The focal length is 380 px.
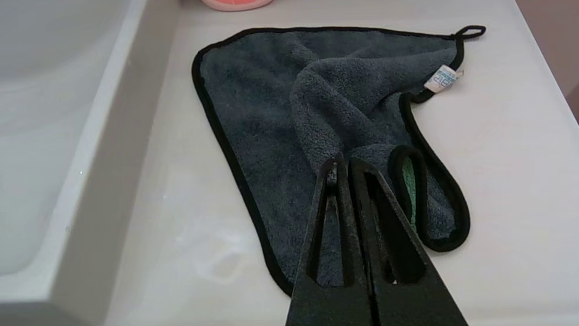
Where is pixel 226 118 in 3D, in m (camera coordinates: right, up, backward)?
(-0.054, 0.038, -0.338)

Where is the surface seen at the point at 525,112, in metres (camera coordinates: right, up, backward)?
(0.202, 0.043, -0.310)

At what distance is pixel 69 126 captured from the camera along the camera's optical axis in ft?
1.261

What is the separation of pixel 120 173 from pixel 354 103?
0.621 ft

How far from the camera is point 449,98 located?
32.7cm

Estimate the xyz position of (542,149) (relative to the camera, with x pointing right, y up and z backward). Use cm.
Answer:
(20.4, 1.2, -29.0)

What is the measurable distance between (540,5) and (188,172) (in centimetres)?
49.4

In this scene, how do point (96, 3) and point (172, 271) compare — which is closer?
point (172, 271)

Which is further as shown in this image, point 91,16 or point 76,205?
point 91,16

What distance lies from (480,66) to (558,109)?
77mm

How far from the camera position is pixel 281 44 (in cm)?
36.8

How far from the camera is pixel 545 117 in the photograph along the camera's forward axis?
12.02 inches

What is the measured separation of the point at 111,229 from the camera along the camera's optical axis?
0.926 ft

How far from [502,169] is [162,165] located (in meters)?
0.276

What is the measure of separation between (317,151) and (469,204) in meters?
0.121

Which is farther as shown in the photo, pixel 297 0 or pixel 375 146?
pixel 297 0

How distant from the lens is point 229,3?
38.5cm

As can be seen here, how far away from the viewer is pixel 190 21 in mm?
410

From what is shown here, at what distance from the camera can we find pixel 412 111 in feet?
1.060

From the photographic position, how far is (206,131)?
340mm

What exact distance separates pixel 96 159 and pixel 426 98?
10.34 inches
